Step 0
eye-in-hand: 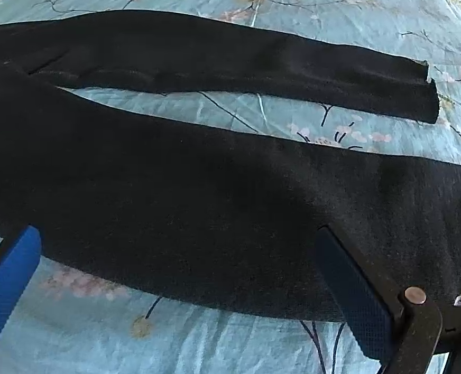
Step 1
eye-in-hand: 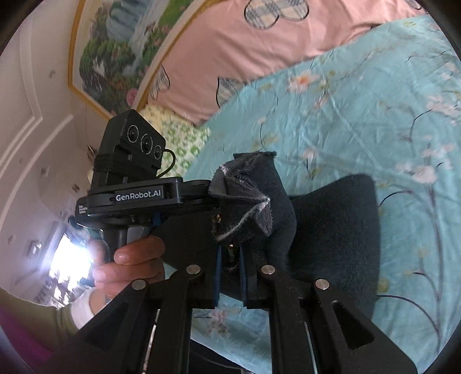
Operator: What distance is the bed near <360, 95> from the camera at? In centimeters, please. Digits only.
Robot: 20.2
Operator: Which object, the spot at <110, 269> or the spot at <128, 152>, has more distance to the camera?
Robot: spot at <128, 152>
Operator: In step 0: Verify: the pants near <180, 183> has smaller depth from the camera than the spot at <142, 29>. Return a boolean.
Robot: True
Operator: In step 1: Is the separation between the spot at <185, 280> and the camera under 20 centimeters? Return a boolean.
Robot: True
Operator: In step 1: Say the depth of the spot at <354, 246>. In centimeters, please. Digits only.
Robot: 10.8
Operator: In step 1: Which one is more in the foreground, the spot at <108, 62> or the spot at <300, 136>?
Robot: spot at <300, 136>
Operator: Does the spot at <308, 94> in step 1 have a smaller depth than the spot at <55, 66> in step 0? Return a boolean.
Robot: False
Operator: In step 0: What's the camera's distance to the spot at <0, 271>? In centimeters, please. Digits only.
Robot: 7.3
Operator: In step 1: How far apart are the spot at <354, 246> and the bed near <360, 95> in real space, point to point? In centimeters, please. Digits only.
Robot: 25.1
